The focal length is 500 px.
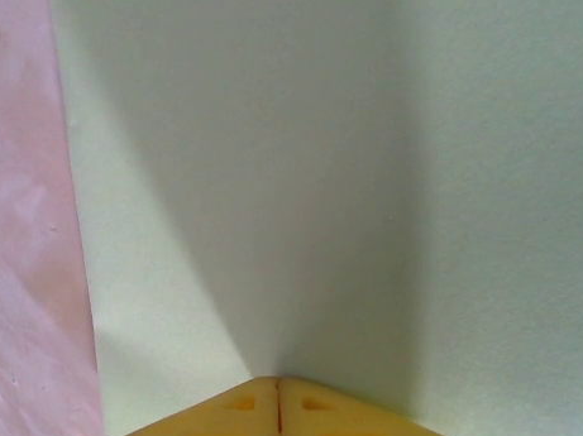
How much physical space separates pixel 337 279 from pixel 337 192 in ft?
0.047

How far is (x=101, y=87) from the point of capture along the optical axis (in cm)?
9.4

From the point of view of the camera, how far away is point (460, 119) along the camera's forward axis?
0.063m

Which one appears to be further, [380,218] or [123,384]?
[123,384]

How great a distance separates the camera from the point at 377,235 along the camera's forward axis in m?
0.074

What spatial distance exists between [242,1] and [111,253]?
61 millimetres

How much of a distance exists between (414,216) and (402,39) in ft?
0.077

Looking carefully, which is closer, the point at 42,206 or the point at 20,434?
the point at 42,206

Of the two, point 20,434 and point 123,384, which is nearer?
point 123,384

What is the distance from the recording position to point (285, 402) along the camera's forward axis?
0.261 ft

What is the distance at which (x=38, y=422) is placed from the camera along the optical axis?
152mm

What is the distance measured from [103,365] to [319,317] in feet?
0.222

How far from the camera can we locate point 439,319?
0.072 m

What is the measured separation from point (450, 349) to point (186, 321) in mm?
53

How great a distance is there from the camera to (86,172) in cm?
10.4

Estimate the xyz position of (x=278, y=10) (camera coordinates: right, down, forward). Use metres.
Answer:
(-0.002, -0.030, 0.071)

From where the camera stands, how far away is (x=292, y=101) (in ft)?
0.244

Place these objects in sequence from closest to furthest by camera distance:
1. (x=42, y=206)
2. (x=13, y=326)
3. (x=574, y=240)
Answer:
(x=574, y=240) → (x=42, y=206) → (x=13, y=326)

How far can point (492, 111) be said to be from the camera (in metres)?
0.061

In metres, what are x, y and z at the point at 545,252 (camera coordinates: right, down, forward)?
(0.032, 0.004, 0.063)

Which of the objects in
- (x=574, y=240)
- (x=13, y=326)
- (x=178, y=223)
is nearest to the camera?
(x=574, y=240)

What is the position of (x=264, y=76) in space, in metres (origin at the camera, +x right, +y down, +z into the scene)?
(-0.004, -0.022, 0.075)

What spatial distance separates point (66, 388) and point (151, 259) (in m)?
0.062
